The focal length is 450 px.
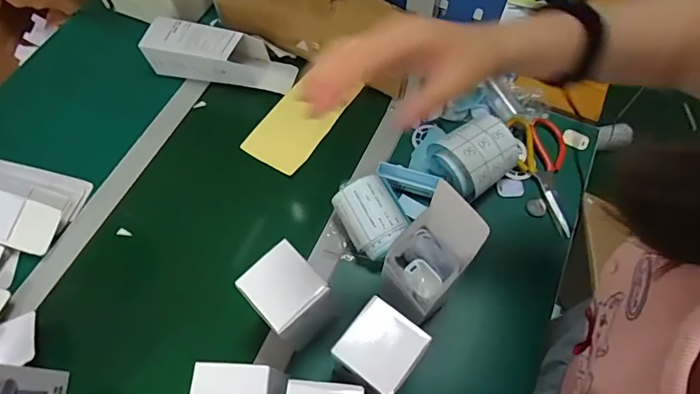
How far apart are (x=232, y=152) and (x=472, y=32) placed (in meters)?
0.57

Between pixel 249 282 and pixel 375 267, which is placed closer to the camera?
pixel 249 282

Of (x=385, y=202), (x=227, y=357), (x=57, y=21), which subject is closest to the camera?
(x=385, y=202)

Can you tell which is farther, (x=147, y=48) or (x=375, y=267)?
(x=147, y=48)

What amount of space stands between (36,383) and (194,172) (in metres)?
0.36

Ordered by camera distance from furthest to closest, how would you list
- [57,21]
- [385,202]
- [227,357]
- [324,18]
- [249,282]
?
1. [57,21]
2. [227,357]
3. [324,18]
4. [385,202]
5. [249,282]

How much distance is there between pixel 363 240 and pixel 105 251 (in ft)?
1.35

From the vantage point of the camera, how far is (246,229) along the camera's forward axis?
0.78 metres

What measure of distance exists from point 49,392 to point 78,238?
8.92 inches

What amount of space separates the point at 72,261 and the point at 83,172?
0.24 metres

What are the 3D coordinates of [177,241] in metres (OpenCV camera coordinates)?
(-0.288, 0.075, 0.746)

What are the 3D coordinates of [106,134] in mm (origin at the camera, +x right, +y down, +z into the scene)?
(-462, -119, 847)

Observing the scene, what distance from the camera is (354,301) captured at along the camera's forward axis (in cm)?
60.5

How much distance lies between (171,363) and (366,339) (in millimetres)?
436

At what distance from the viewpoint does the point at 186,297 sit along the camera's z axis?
0.75m

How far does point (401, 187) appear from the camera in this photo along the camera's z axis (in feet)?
2.23

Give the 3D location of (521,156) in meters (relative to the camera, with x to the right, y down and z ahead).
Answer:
(0.269, -0.064, 0.700)

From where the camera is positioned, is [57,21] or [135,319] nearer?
[135,319]

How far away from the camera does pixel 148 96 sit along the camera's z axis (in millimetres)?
825

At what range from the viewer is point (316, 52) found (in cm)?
77.6

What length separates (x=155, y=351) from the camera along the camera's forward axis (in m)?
0.71

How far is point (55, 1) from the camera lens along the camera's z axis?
112.7cm

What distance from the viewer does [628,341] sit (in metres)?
0.24
